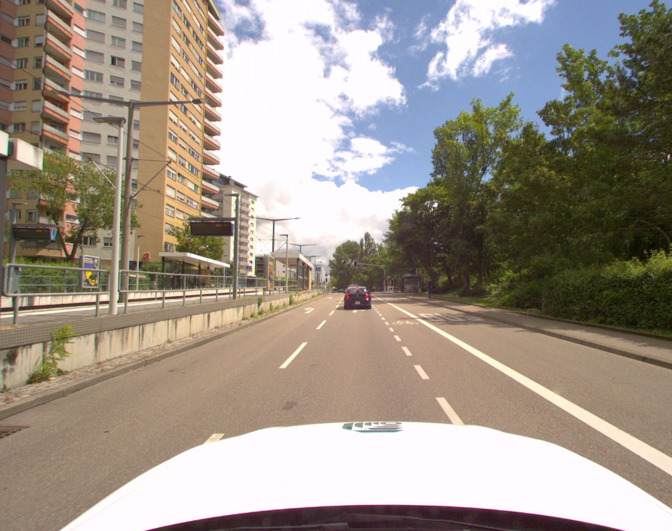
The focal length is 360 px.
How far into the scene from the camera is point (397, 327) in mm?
12691

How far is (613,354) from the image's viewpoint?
700cm

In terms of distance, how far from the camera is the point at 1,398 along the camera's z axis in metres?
4.99

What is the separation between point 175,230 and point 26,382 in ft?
165

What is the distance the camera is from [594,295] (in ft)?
37.4

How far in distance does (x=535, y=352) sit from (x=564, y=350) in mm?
749

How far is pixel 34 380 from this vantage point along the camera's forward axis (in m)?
5.72

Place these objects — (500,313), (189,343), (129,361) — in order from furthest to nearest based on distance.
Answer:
1. (500,313)
2. (189,343)
3. (129,361)

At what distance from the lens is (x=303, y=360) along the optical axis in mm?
7282

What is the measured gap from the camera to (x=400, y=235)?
152 ft

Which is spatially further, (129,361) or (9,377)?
(129,361)

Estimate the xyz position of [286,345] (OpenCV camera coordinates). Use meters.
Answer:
(-1.22, 2.01, 9.35)

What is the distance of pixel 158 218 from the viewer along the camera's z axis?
54.2 meters

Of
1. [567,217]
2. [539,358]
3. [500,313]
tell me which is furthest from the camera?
[500,313]

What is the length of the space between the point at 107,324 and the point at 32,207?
177 ft

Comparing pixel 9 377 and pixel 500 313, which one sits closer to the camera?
pixel 9 377

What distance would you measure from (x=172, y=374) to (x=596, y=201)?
15.2 meters

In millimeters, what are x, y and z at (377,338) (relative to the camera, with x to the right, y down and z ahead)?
(1232, 2061, 10324)

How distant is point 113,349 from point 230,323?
6.08 meters

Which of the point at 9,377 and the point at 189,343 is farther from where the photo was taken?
the point at 189,343

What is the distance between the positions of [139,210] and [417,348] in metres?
54.4

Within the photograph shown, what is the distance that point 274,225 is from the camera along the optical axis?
47323 millimetres

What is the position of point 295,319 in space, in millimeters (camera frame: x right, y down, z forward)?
(-1761, 2428, 16635)
